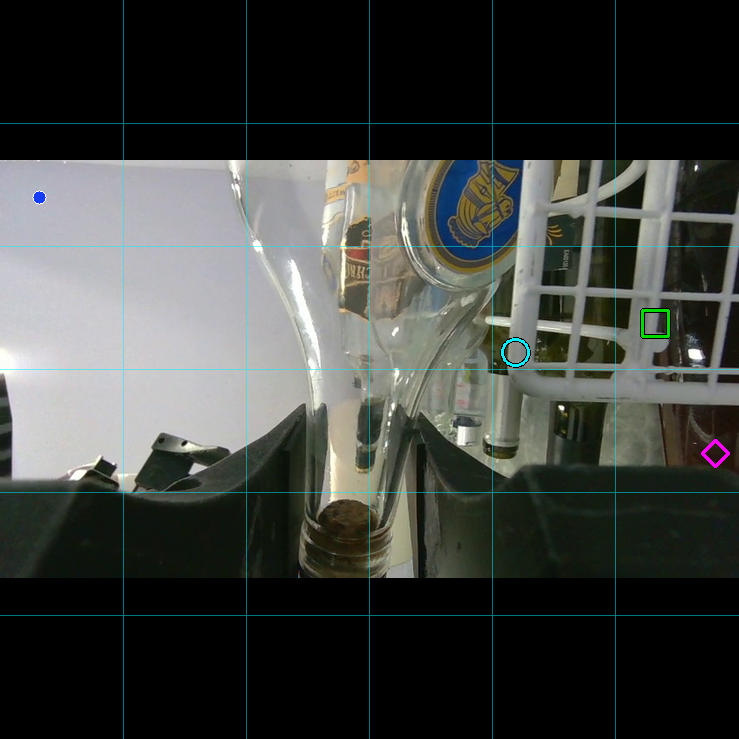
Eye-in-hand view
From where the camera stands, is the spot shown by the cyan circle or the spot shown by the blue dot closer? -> the spot shown by the cyan circle
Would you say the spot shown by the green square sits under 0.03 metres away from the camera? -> no
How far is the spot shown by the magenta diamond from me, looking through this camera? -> 0.124 metres
